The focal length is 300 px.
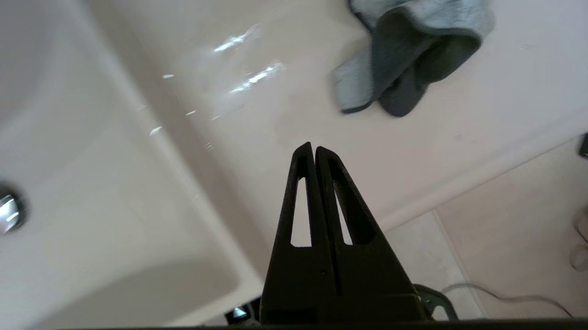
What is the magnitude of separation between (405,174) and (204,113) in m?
0.21

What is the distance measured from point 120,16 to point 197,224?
225mm

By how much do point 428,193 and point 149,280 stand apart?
1.132 ft

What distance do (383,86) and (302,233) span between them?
0.16 metres

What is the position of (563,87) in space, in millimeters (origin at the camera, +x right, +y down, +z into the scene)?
(249, -73, 272)

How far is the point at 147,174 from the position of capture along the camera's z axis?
0.34m

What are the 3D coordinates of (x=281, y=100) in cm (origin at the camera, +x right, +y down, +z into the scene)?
(-1.4, -6.5, 28.9)

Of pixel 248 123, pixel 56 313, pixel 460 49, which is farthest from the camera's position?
pixel 56 313

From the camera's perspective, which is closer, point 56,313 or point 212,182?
point 212,182

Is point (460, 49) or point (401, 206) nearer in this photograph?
point (460, 49)

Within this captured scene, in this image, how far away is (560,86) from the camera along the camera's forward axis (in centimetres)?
27.2

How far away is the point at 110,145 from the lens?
343mm

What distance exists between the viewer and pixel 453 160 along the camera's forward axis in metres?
0.29

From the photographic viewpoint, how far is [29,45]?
287 millimetres

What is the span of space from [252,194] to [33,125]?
28.6cm

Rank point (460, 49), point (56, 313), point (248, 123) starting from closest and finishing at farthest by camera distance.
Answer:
point (460, 49), point (248, 123), point (56, 313)

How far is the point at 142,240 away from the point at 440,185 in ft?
1.16

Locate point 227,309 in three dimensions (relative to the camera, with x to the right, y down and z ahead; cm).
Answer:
(-6.5, 13.7, 28.1)

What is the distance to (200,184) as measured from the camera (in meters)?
0.25

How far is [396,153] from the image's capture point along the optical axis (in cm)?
29.3

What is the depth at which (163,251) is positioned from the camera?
0.36m

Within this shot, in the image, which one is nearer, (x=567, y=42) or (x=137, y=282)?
(x=567, y=42)

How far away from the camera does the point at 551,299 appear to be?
3.444ft
